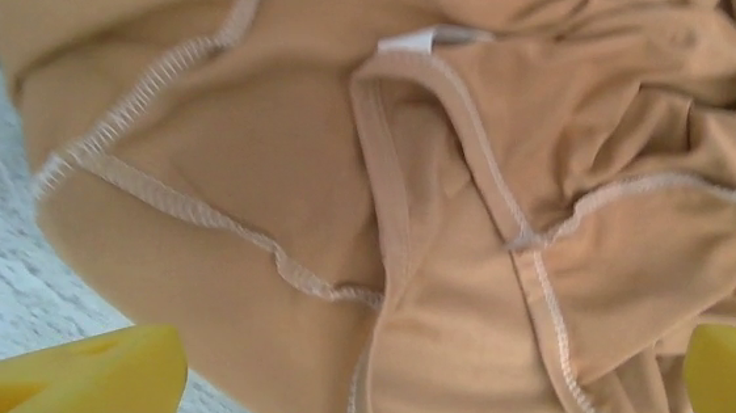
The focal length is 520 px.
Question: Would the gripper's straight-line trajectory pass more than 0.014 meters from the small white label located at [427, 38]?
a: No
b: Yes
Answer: b

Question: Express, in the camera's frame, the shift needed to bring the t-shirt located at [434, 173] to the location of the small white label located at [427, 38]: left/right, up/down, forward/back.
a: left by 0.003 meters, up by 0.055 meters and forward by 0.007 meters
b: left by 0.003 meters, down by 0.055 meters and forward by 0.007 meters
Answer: a

